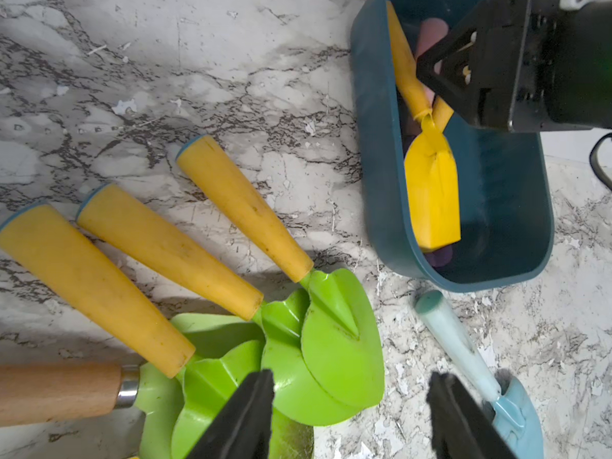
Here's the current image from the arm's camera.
Input: To close the gap between the pale blue shovel and the yellow handle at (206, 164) by moving only the yellow handle, which way should the arm slide it in the image, left or right?
Output: right
Input: With only leftward moves allowed in the camera's view, which of the pale blue shovel or the yellow handle should be moved to close the gap between them?
Output: the pale blue shovel
Input: Moving at the same steady speed straight from the camera, which could the gripper reach last, the yellow handle or the pale blue shovel?
Output: the pale blue shovel
Input: With image rows numbered from the top starting at zero, is the row number of the yellow handle larger than that of the pale blue shovel?
Output: no
